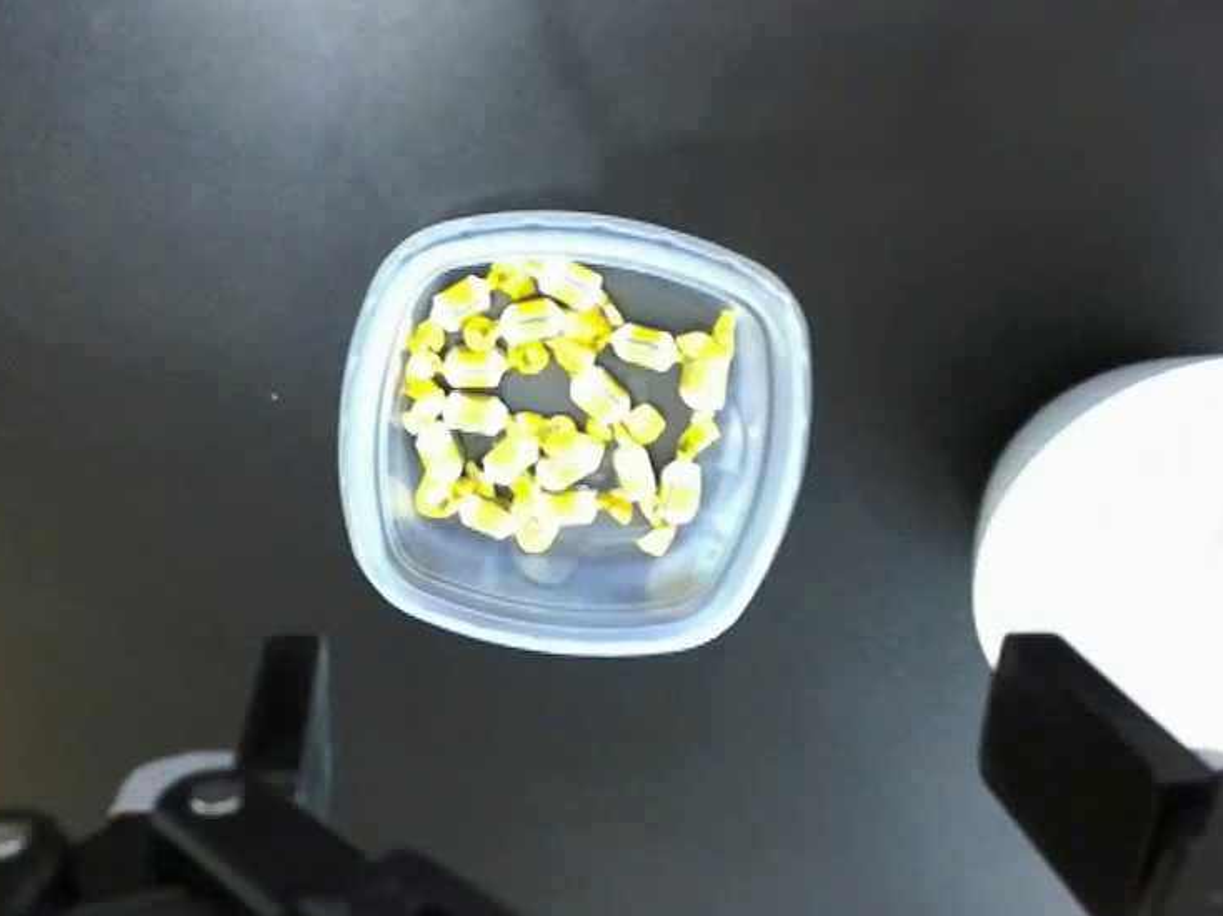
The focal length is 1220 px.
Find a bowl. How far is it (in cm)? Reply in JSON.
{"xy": [584, 600], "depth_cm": 54.7}
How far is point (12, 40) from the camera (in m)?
0.49
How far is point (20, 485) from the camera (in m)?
0.58
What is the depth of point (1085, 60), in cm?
44.9
